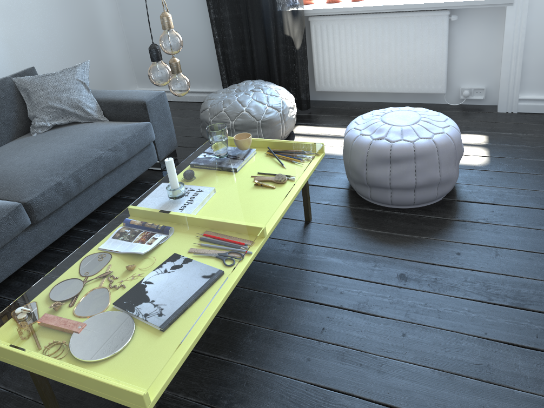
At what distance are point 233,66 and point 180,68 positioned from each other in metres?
2.27

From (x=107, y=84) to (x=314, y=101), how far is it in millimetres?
1816

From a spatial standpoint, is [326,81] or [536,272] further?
[326,81]

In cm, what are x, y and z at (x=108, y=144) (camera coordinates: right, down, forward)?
(-90, -33, 261)

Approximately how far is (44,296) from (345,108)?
32.2 ft

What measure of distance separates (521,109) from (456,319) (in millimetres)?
2057

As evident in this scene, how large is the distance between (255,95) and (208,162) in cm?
911

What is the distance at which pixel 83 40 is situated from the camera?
3.76 meters

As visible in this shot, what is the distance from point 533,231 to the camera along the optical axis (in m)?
2.13

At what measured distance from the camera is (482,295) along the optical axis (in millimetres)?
1847

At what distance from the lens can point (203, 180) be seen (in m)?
12.0

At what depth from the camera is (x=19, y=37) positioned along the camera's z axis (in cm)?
324

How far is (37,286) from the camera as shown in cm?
1161

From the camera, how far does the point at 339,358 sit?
1686mm

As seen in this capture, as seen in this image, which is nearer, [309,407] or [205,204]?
[309,407]

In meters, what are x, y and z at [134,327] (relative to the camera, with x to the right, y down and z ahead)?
(-3.01, 2.69, 10.83)

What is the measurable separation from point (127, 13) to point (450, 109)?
9.29 feet

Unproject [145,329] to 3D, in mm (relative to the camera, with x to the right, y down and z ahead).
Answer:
(-2760, 2715, 10804)

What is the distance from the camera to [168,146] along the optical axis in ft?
10.1

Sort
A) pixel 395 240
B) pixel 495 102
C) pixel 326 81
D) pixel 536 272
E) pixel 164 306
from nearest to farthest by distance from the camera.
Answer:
pixel 536 272
pixel 395 240
pixel 495 102
pixel 326 81
pixel 164 306

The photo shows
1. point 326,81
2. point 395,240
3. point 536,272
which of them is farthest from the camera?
point 326,81

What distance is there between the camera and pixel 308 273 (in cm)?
207

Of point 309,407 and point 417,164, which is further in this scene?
point 417,164
